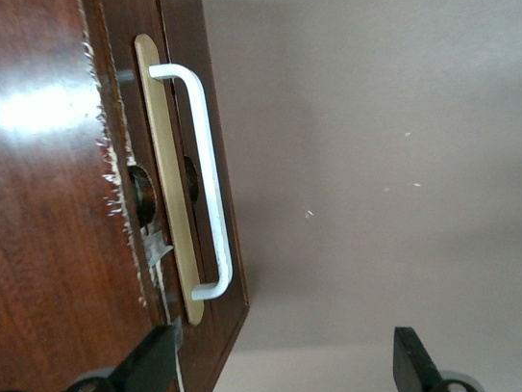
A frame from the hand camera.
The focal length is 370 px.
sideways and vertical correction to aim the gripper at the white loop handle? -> 3.4 inches left, 5.7 inches up
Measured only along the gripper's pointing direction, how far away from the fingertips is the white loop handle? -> approx. 3.7 inches
